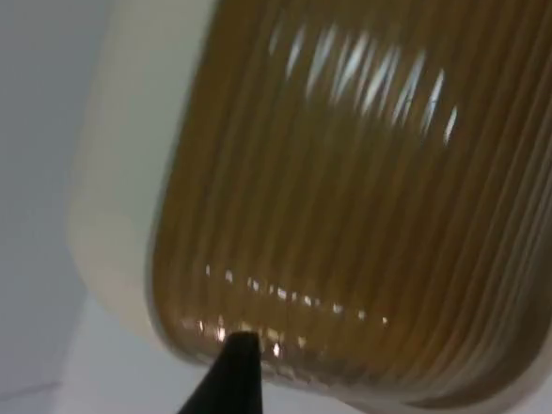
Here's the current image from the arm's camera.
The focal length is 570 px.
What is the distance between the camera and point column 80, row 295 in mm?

567 millimetres

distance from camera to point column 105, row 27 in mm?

480 millimetres

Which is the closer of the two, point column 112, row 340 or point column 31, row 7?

point column 31, row 7

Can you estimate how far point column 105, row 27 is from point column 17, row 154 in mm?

126 millimetres

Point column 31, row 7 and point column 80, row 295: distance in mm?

274 millimetres

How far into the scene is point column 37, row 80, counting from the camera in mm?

449 millimetres

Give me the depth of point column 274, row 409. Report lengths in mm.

473 millimetres

